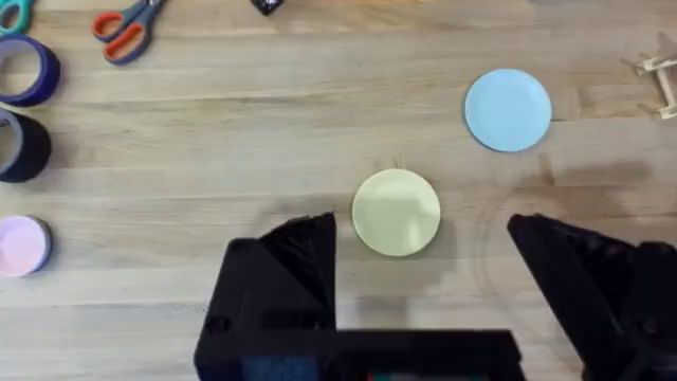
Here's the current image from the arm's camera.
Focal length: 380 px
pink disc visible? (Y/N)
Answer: Y
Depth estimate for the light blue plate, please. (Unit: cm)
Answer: 52.1 centimeters
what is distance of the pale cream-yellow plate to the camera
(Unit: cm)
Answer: 51.4 centimeters
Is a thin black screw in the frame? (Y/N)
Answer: N
